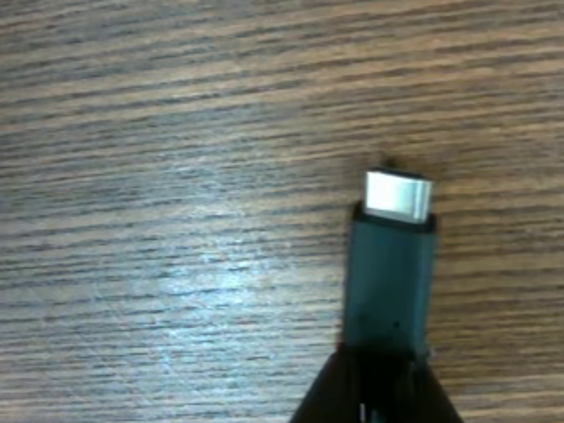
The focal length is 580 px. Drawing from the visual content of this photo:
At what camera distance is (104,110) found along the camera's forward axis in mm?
84

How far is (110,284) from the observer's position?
0.099 m

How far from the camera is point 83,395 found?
0.372 ft

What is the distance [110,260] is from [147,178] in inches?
0.67

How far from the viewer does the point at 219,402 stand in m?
0.107

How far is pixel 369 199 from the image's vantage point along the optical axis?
0.080 meters

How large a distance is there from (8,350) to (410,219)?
0.247 ft

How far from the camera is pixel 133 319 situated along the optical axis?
102 mm

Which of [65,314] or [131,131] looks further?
[65,314]

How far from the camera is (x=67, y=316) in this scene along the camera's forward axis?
0.343 ft

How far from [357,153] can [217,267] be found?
1.16 inches

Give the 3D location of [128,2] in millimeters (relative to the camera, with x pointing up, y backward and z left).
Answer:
(27, -76, 19)

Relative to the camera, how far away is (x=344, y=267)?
0.287 ft

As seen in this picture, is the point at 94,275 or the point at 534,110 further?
the point at 94,275

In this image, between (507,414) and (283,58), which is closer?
(283,58)

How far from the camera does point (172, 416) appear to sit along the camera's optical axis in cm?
11.1

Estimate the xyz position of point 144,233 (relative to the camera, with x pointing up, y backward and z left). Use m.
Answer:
(-0.003, -0.093, 0.020)

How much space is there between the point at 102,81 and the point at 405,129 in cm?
4.1

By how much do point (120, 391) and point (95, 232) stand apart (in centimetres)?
3.3

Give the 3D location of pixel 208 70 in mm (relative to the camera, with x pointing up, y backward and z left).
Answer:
(19, -77, 9)

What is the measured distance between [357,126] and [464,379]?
46 mm
